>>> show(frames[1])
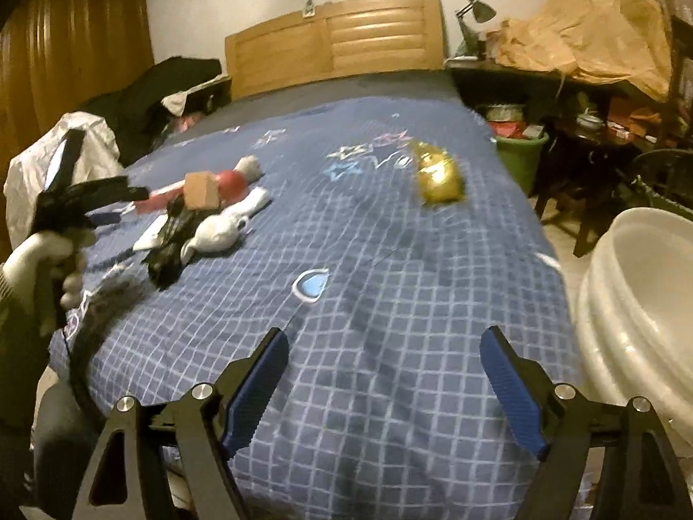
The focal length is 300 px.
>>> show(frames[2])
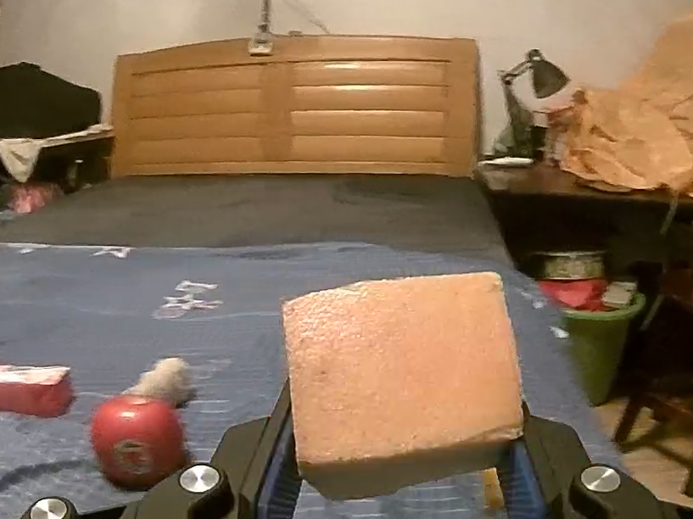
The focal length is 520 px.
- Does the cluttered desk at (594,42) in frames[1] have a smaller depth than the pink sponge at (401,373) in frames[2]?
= No
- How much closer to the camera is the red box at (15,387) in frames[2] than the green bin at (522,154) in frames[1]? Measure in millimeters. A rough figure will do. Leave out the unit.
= 692
